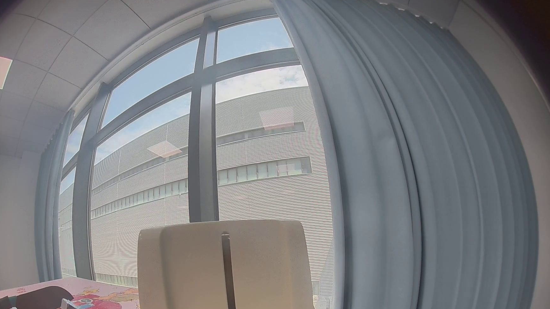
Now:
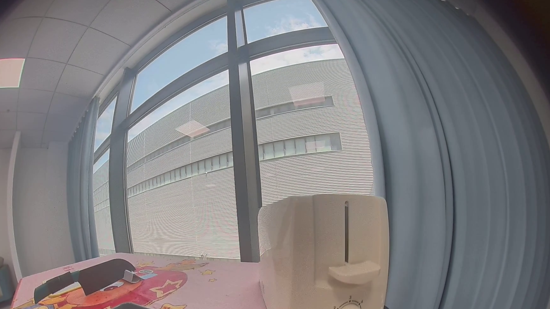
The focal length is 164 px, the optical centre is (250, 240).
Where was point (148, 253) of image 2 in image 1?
[110, 275]
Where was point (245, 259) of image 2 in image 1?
hidden
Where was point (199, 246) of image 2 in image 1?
hidden
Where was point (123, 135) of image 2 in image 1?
[91, 152]
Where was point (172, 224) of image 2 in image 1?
[131, 247]
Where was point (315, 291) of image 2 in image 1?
out of view
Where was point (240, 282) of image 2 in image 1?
out of view
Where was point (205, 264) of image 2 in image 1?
hidden
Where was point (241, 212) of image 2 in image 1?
hidden
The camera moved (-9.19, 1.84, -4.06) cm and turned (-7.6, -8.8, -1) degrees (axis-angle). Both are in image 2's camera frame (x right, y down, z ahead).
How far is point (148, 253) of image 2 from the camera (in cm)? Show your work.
Same point in image 1: (110, 275)
Lens distortion: too large to triangulate
Estimated depth ≈ 138.3 cm
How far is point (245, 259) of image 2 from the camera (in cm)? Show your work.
Same point in image 1: hidden, so can't triangulate
Estimated depth ≈ 83.1 cm
